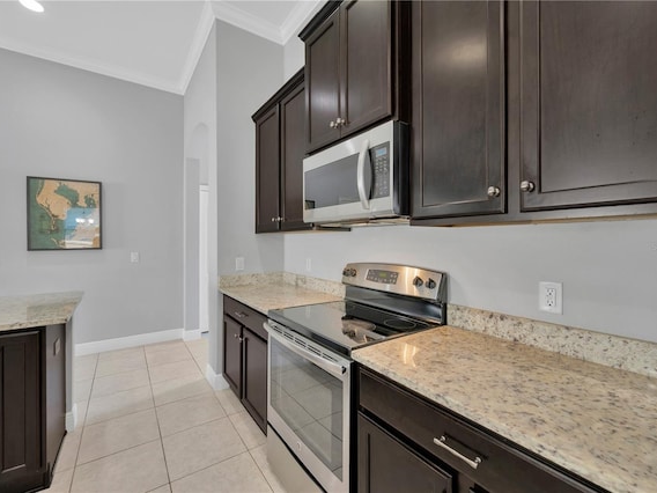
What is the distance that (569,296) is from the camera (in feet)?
3.73

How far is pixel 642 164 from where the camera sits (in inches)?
29.6

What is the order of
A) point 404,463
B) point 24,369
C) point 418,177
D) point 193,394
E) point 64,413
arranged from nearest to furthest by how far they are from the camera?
point 404,463, point 418,177, point 24,369, point 64,413, point 193,394

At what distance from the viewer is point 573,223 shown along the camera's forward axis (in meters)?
1.13

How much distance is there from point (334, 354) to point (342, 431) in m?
0.29

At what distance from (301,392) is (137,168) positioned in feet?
11.4

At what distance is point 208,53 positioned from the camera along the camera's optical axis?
2835 mm

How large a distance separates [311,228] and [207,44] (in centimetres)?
217

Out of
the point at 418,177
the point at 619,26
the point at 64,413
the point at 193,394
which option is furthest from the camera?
the point at 193,394

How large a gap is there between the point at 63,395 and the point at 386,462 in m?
2.14

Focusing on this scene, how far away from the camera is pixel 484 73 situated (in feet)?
3.47

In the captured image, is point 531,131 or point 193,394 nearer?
point 531,131

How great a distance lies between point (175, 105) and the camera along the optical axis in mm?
3871

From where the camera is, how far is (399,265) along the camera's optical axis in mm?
1752

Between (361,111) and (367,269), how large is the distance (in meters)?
0.92

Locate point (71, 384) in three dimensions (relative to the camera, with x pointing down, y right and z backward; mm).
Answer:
(964, -1798, -2110)

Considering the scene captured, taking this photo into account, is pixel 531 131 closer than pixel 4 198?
Yes

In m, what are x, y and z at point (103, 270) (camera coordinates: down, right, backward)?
(0.27, -2.59, -3.48)

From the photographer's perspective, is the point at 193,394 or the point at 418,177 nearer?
the point at 418,177

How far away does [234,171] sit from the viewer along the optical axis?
2770 mm

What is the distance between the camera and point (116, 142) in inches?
139

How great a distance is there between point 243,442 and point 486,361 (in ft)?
5.62

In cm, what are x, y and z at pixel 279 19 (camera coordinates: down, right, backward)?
(-206, -45, -278)
